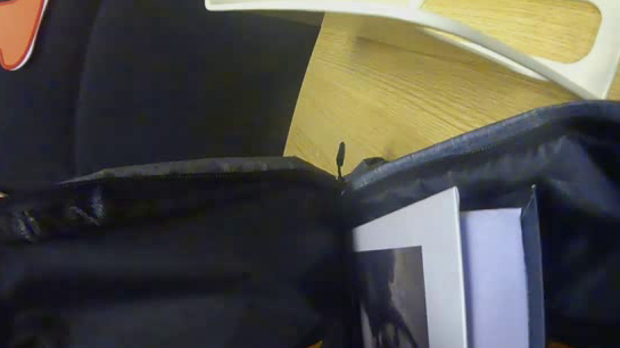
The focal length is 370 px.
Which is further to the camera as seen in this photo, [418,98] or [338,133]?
[338,133]

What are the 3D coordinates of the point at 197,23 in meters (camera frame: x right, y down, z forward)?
(-0.169, -0.232, 0.451)

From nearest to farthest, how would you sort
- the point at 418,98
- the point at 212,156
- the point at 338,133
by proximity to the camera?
the point at 418,98 < the point at 338,133 < the point at 212,156

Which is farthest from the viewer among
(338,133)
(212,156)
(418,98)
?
(212,156)

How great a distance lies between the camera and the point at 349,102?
1.324ft

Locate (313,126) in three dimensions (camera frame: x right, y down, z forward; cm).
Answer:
(0.3, -7.0, 48.3)

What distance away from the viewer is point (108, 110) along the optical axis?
0.43 metres

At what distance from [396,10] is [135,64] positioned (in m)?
0.44

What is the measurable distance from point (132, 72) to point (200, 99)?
0.369 ft

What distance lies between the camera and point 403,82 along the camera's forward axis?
319mm

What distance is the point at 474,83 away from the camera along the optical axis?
23.8 cm

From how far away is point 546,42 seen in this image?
0.18m

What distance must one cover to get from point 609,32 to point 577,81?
4.1 centimetres

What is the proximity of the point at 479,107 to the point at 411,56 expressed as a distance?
4.20 inches

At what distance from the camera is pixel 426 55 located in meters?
0.29

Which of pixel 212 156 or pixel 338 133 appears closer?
pixel 338 133

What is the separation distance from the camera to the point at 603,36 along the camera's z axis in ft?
0.47

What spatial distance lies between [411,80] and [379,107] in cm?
5.1

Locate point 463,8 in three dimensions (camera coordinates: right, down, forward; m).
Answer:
(0.112, -0.154, 0.247)

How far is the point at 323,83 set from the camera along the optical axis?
0.47 metres

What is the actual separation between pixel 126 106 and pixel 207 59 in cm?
13.2

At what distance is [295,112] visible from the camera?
558 millimetres
